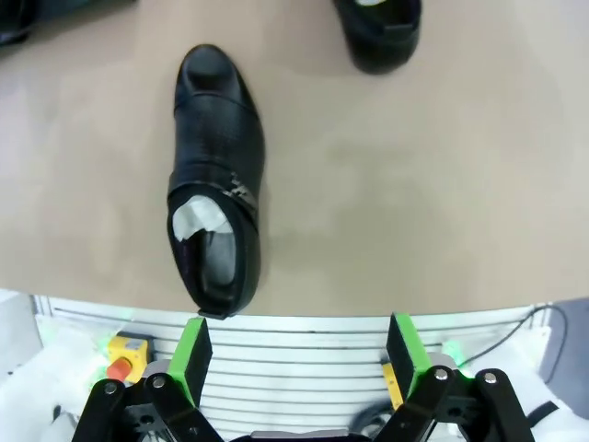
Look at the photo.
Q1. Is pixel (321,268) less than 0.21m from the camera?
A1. No

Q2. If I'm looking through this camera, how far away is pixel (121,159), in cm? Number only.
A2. 35.9

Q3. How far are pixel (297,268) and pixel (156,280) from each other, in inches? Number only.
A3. 6.9

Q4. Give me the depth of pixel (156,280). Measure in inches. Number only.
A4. 15.1

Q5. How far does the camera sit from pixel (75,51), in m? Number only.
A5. 0.336

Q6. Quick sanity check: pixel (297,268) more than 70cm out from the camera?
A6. No

